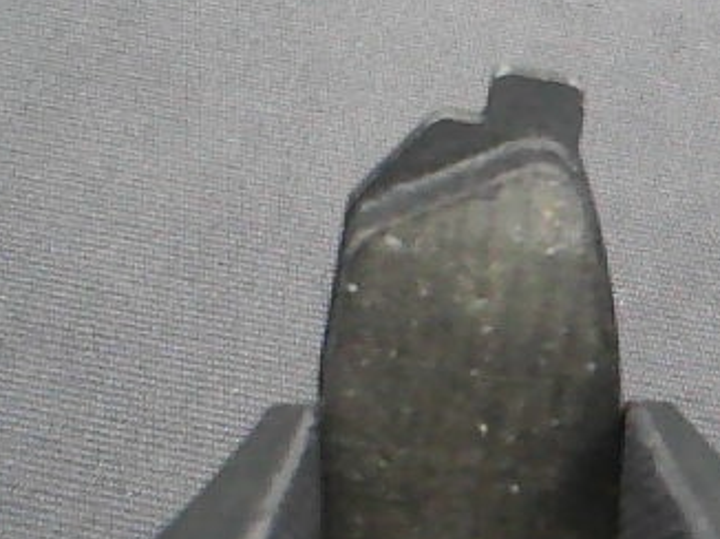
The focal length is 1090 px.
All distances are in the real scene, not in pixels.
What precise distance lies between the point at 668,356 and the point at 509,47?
13.4cm

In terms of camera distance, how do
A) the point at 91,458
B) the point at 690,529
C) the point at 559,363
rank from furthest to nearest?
the point at 91,458 → the point at 559,363 → the point at 690,529

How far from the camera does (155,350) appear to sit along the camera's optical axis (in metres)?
0.347

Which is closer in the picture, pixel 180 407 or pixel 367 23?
pixel 180 407

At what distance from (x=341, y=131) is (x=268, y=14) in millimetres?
62

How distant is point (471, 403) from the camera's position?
119 mm

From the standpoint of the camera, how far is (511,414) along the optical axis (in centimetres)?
11.9

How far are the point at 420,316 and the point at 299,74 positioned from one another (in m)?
0.291

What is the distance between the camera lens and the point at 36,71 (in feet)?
1.321

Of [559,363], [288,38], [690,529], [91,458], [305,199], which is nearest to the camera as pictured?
[690,529]

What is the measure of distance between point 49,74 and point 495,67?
16.0 cm

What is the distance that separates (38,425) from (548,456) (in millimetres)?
247

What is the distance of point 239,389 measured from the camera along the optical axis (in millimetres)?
340

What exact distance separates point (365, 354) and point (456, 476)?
0.055 feet

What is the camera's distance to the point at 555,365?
0.118 m

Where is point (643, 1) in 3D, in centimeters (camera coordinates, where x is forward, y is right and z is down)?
(41.2, 11.0, -10.4)

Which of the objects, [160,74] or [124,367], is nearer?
[124,367]

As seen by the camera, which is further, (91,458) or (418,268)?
(91,458)

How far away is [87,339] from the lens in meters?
0.350

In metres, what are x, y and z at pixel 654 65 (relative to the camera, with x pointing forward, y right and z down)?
(0.397, 0.110, -0.076)

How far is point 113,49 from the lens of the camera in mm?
407

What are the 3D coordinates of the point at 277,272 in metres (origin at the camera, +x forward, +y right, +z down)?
(0.359, -0.027, 0.001)

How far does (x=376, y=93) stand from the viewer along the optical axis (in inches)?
15.48
